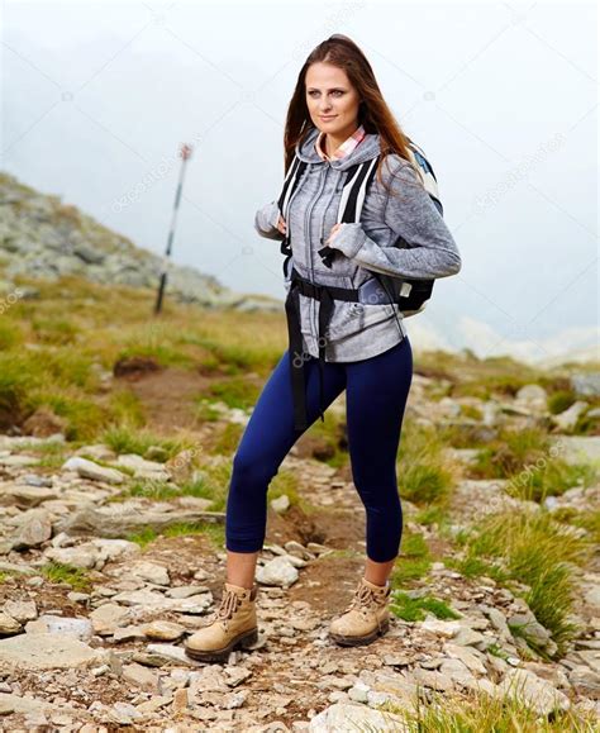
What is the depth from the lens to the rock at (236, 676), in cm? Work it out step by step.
Edge pixels: (224, 674), (252, 674)
Physical span parallel to the image plane ~ 11.2 cm
Span in pixels = 252 - 224 = 28 px
Focal length ~ 940 px
Distance = focal length * physical span / span in pixels = 940 * 11.2 / 28 = 376.0 cm
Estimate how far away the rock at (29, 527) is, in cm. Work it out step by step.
Edge pixels: (12, 533), (52, 533)
Physical span parallel to the image plane ~ 22.3 cm
Span in pixels = 52 - 12 = 40 px
Distance = focal length * physical span / span in pixels = 940 * 22.3 / 40 = 524.0 cm
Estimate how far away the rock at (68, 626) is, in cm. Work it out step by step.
Edge pixels: (37, 623), (92, 628)
Physical span parallel to the image plane ~ 24.0 cm
Span in pixels = sqrt((92 - 37)**2 + (628 - 623)**2) = 55 px
Distance = focal length * physical span / span in pixels = 940 * 24.0 / 55 = 410.2 cm
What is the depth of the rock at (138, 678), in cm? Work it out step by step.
Edge pixels: (122, 666), (160, 687)
Physical span parallel to the image plane ~ 17.0 cm
Span in pixels = sqrt((160 - 122)**2 + (687 - 666)**2) = 43 px
Distance = focal length * physical span / span in pixels = 940 * 17.0 / 43 = 371.6 cm
